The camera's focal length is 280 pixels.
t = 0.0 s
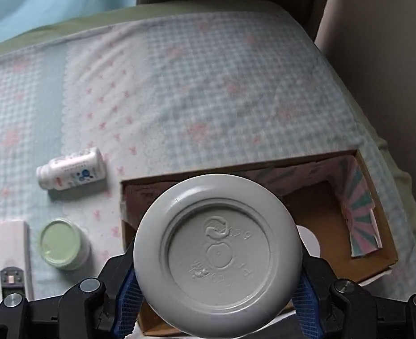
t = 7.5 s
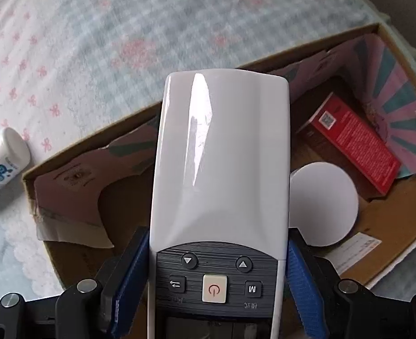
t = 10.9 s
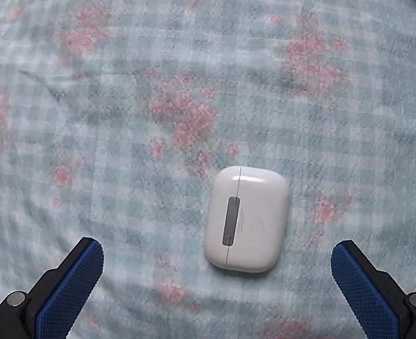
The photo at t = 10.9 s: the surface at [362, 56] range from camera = 155 mm
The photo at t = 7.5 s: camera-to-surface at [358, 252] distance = 194 mm
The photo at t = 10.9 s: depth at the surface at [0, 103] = 208 mm
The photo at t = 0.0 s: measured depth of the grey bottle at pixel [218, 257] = 87 mm
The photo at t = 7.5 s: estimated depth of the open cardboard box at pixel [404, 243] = 165 mm
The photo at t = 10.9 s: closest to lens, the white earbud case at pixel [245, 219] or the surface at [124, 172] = the white earbud case at pixel [245, 219]
